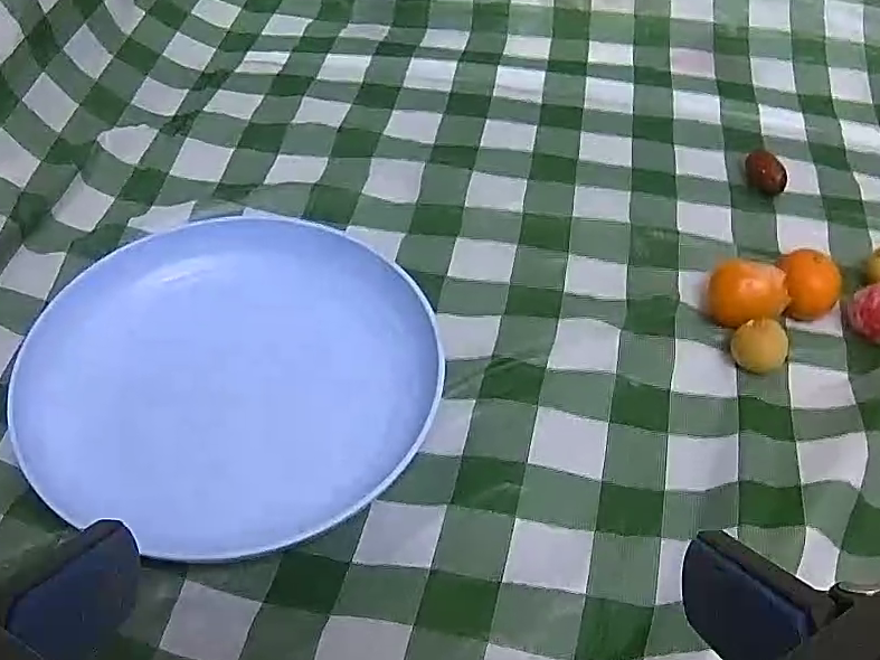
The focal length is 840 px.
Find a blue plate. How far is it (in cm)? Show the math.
Location: (229, 382)
Endpoints: (10, 436), (439, 341)
Size in the image = sqrt((439 - 10)^2 + (436 - 341)^2) = 439 px
Actual size ≈ 20.1 cm
Depth = focal length * actual size / size in the image = 840 * 20.1 / 439 = 38.5 cm
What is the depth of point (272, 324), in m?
0.412
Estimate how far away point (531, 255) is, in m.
0.453
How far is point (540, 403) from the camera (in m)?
0.381
